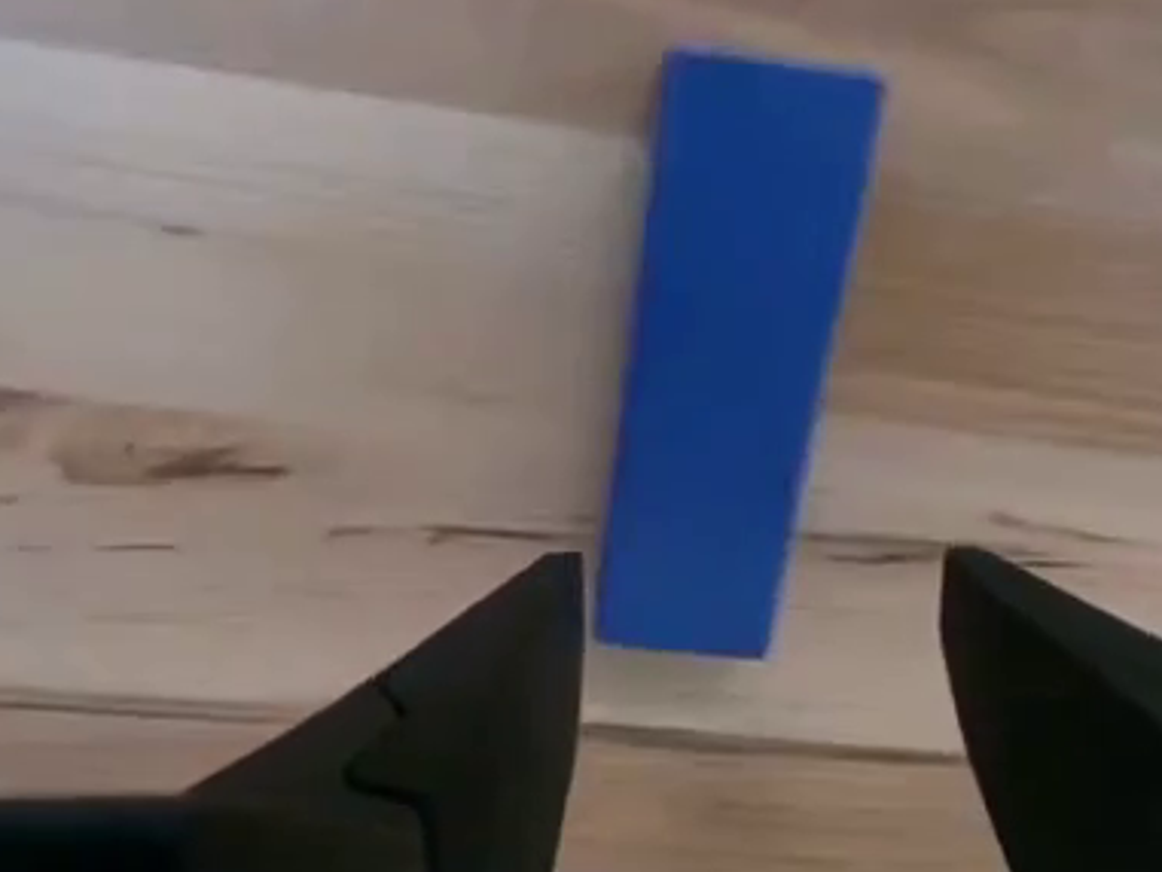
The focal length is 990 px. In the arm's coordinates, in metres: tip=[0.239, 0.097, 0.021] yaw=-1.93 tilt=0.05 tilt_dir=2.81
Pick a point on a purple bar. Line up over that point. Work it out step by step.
Purple bar: at (736, 352)
Spot straight below the gripper: (759, 471)
Error right in the picture ≈ -0.003 m
Error up in the picture ≈ 0.017 m
Picture right, in the arm's axes = (cos(yaw), sin(yaw)) = (cos(-1.93), sin(-1.93)) = (-0.352, -0.936)
Picture up, in the arm's axes = (-sin(yaw), cos(yaw)) = (0.936, -0.352)
Move = error right · picture right + error up · picture up = -0.003 · (-0.352, -0.936) + 0.017 · (0.936, -0.352) = (0.017, -0.003) m
Target = tip + move = (0.239, 0.097) + (0.017, -0.003) = (0.256, 0.094) m
Length of the move = √(0.017² + (-0.003)²) = 0.017 m
Lined up before moving (within 0.02 m)? 0.017 < 0.02, so yes
